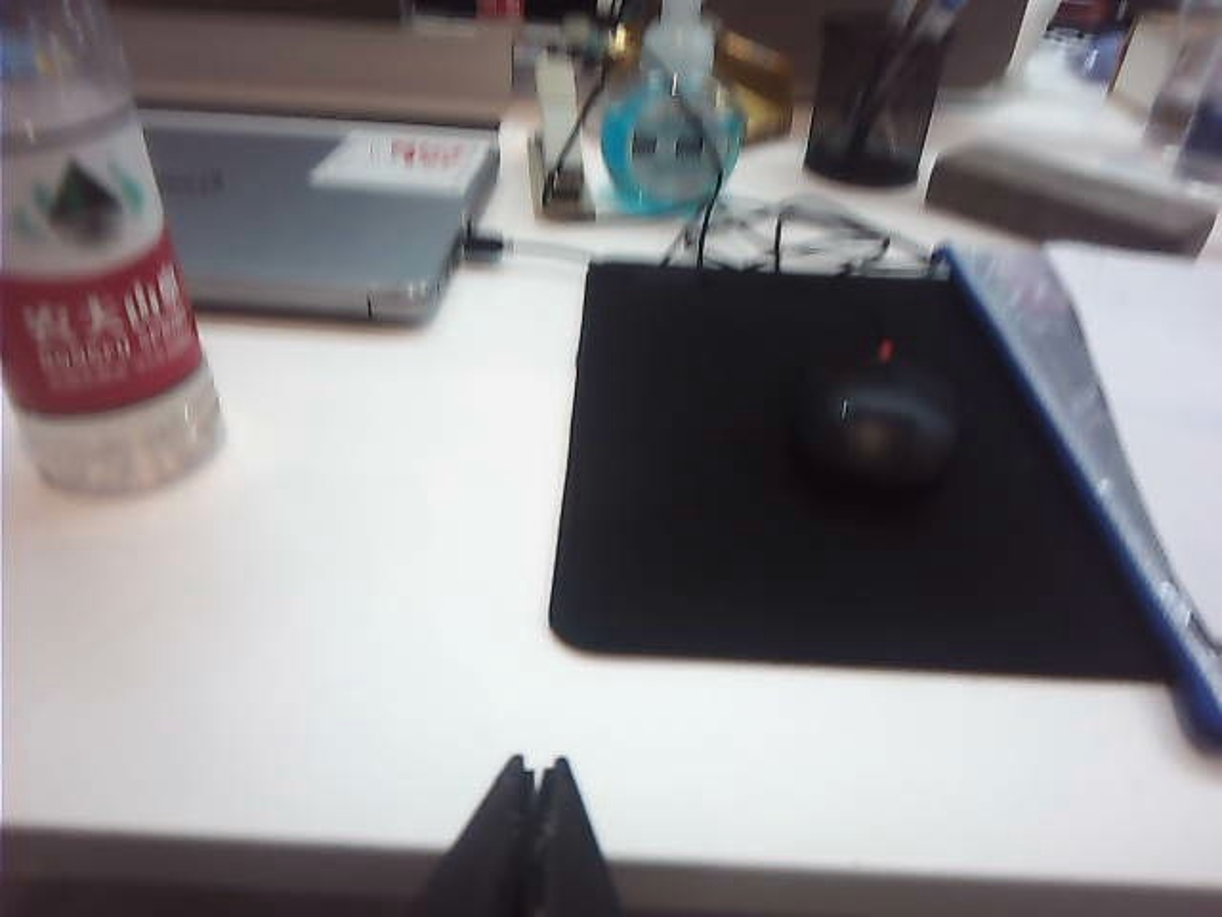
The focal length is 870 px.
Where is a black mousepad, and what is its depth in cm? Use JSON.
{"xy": [707, 545], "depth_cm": 29.5}
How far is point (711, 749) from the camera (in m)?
0.234
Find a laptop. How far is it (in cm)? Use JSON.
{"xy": [298, 214], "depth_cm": 46.3}
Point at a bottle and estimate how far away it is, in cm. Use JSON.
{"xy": [673, 132], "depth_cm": 51.7}
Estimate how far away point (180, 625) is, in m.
0.260
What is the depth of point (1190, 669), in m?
0.249
